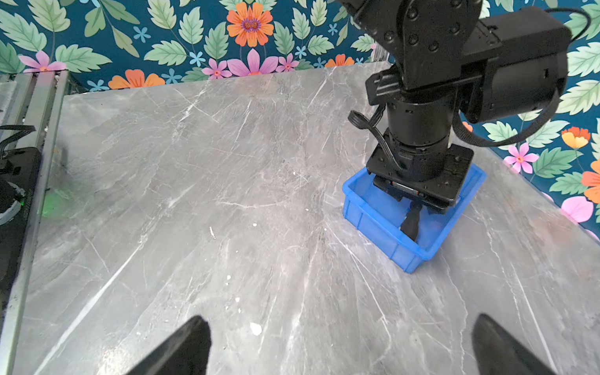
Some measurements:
(1) If I'm looking through this camera, how far away is the point at (74, 282)?
(1) 32.0cm (2) 55.7cm
Solution: 1
(2) Camera-to-point at (534, 269) range?
(1) 33.7cm (2) 24.0cm (3) 17.1cm
Solution: 1
(3) Where along the depth axis is the point at (404, 136), counting from the camera?
(1) 61.9cm (2) 20.5cm (3) 35.6cm
Solution: 2
(4) What is the depth value of the point at (167, 182)?
(1) 25.0cm (2) 41.2cm
Solution: 2
